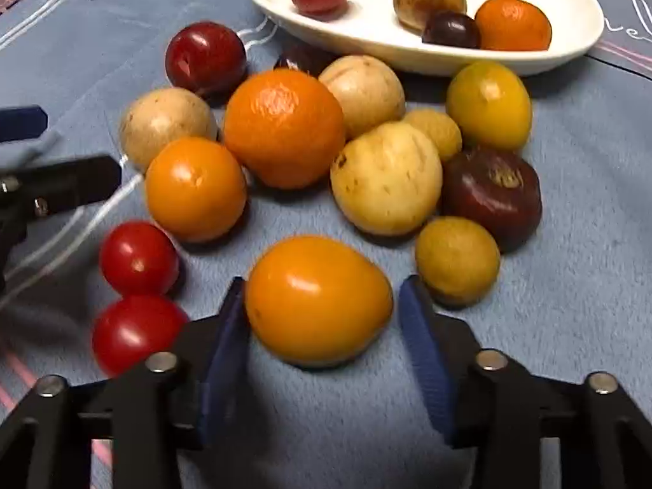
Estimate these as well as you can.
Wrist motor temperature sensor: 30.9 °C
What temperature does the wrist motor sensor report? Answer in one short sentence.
The wrist motor sensor reports 30.9 °C.
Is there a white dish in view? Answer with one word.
Yes
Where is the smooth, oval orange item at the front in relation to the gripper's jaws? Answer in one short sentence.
It is between the two jaws of the gripper.
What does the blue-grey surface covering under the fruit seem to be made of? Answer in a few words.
Woven fabric
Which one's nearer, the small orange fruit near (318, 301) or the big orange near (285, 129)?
the small orange fruit
